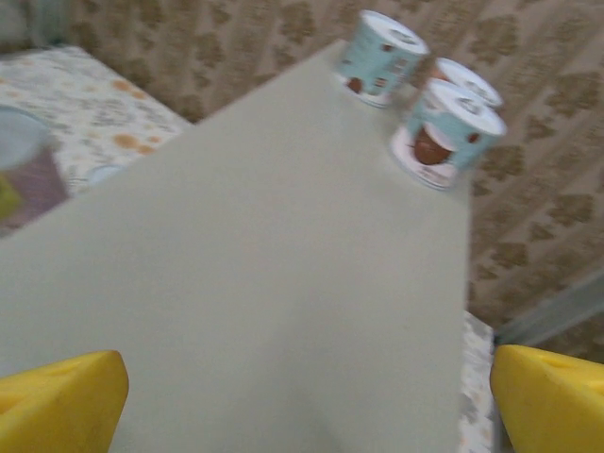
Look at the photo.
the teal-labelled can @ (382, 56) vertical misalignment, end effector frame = Up by 7.1 cm
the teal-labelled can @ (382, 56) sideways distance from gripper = Right by 7.5 cm
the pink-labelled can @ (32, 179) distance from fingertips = 22.8 cm
